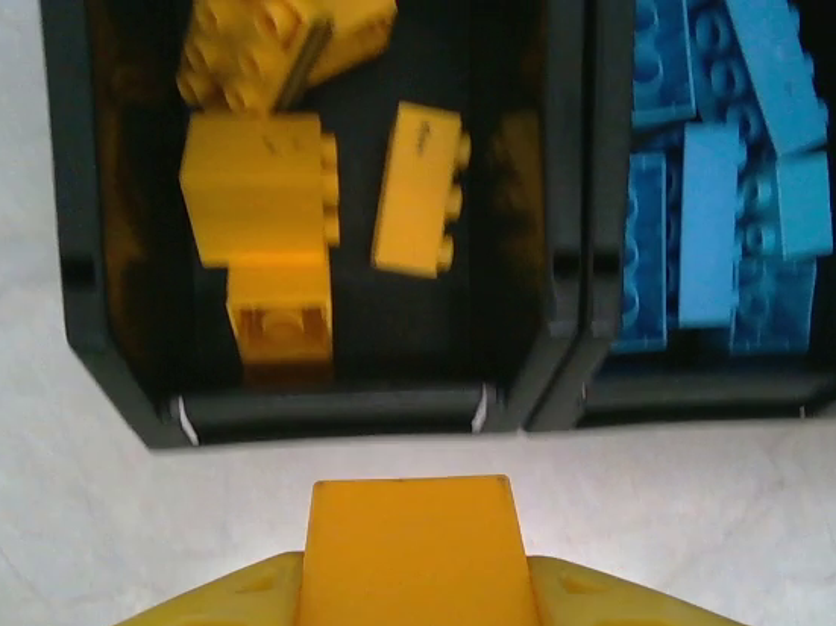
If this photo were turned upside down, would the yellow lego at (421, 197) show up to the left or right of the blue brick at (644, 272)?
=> right
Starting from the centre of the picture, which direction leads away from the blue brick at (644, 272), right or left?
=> left
